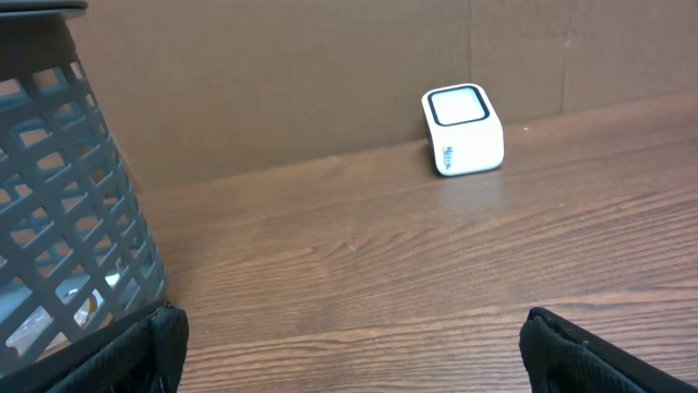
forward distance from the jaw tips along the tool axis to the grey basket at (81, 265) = 123 millimetres
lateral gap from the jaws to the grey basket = 183 millimetres left
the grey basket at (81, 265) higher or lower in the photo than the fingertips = higher
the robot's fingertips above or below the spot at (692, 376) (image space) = above
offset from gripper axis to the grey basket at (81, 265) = 183 millimetres left / 75 millimetres down
